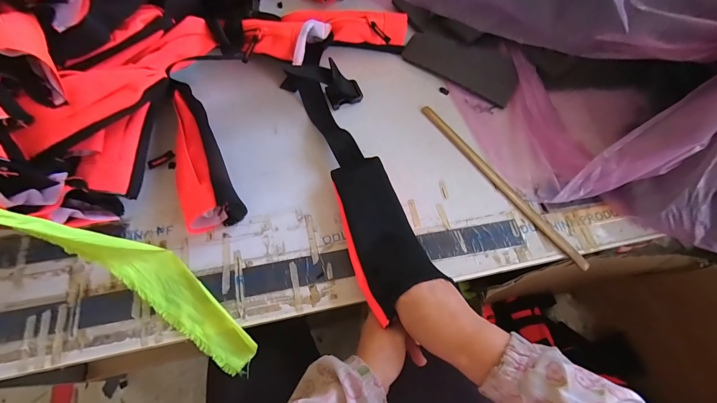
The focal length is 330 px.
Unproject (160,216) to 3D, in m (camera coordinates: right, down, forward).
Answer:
(-0.280, 0.021, 0.469)

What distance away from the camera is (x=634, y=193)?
48.5 cm

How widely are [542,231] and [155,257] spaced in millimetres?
533

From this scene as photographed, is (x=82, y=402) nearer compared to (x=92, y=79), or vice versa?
(x=92, y=79)

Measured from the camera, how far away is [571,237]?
1.573ft

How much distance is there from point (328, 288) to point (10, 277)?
402 millimetres

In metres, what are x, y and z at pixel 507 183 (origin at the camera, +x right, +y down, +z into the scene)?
(0.229, -0.028, 0.511)

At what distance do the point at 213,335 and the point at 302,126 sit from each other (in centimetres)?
32.8

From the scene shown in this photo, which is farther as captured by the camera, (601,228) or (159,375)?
(159,375)

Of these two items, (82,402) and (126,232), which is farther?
(82,402)

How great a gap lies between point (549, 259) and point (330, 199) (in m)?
0.324

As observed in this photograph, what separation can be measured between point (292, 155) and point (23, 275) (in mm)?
379

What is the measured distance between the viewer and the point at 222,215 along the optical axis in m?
0.458

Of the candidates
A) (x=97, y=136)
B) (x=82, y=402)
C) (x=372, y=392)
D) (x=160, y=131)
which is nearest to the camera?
(x=372, y=392)

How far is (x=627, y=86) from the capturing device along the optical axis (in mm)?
582

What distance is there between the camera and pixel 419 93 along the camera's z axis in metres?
0.582

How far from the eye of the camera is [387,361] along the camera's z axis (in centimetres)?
36.1

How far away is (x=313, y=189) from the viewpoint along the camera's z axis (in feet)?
1.629

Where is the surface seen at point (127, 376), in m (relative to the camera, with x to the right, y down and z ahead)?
(-0.696, 0.526, 0.998)

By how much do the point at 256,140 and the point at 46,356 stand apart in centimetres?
37.1

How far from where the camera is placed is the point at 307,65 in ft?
1.742

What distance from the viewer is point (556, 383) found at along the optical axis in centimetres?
28.7

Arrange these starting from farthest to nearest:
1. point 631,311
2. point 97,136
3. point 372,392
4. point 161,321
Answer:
point 631,311, point 97,136, point 161,321, point 372,392
